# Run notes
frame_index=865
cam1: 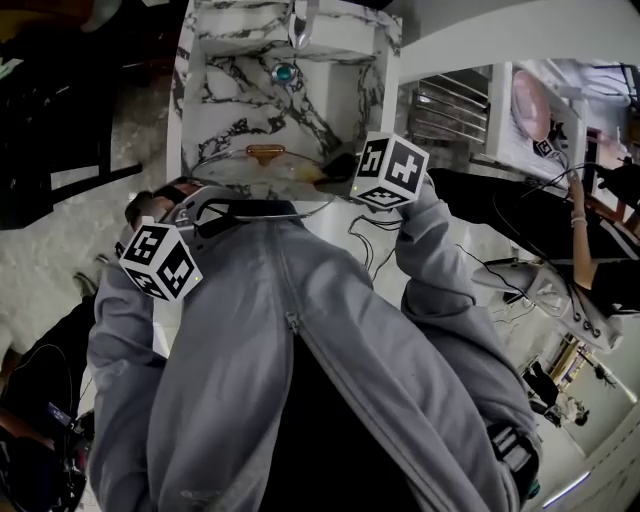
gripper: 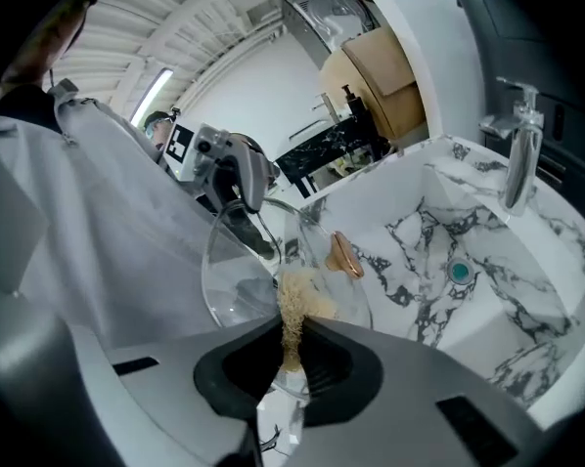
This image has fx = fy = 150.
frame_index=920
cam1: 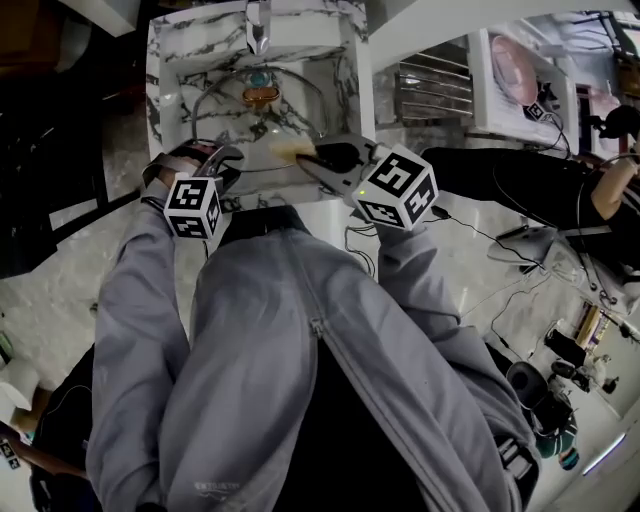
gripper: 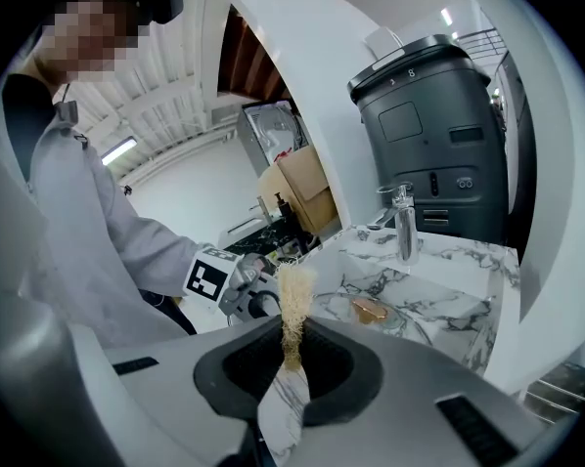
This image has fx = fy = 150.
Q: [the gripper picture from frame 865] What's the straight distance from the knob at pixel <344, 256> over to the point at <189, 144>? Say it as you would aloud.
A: twenty-six centimetres
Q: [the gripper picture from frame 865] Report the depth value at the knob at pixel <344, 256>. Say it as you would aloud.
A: seventeen centimetres
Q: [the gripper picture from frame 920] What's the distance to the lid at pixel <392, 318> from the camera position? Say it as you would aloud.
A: twenty-nine centimetres
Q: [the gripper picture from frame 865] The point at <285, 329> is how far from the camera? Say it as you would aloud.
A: nine centimetres
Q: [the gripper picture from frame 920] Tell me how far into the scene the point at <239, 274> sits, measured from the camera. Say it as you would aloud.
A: twenty centimetres
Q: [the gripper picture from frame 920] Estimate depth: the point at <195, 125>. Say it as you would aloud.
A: two hundred nineteen centimetres
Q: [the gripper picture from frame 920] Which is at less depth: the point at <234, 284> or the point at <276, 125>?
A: the point at <234, 284>
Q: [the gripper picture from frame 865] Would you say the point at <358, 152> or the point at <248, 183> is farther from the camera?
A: the point at <358, 152>
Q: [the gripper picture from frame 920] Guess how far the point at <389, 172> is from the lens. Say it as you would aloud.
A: fifty-six centimetres
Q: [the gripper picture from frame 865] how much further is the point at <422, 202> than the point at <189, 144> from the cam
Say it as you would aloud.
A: fifteen centimetres
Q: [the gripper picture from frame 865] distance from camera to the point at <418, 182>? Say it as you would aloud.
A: twenty-nine centimetres
